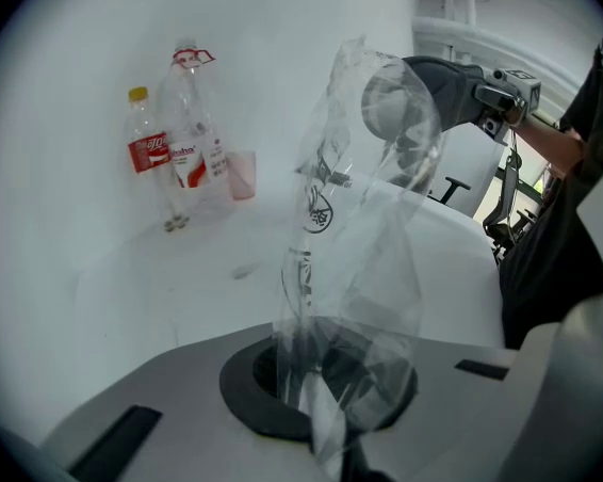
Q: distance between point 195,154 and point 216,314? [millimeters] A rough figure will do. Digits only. 227
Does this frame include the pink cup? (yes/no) yes
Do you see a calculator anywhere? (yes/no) no
